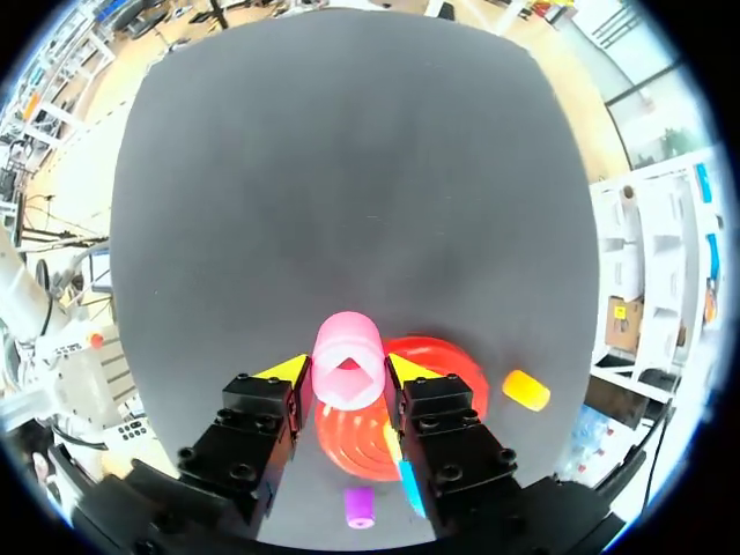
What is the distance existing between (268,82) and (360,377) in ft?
0.928

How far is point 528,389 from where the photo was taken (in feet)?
0.613

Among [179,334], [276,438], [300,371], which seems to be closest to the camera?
[276,438]

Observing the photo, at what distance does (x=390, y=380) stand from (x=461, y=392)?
30 mm

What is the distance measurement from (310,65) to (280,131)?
98mm

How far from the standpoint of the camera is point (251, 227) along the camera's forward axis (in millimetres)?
198

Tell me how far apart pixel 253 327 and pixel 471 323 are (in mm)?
203

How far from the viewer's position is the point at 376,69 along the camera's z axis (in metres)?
0.202

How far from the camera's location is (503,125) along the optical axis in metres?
0.215

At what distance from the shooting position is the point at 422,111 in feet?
0.679

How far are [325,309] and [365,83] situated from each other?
23.1cm

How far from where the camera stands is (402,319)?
0.210m

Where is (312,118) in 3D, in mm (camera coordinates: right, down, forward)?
(-41, -145, 199)

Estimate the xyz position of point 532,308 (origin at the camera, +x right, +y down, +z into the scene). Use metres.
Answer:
(0.200, 0.043, 0.222)

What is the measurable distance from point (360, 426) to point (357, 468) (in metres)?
0.063

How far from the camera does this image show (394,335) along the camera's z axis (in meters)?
0.210

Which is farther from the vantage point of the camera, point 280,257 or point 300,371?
point 280,257

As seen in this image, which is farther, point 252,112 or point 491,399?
point 491,399

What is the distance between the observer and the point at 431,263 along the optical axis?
21.1 cm

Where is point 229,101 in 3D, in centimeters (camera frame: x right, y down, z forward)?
(-13.7, -18.3, 19.1)

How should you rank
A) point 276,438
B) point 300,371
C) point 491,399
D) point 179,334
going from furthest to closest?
point 491,399
point 179,334
point 300,371
point 276,438

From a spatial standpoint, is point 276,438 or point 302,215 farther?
point 302,215

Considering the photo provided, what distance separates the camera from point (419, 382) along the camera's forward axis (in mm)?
78
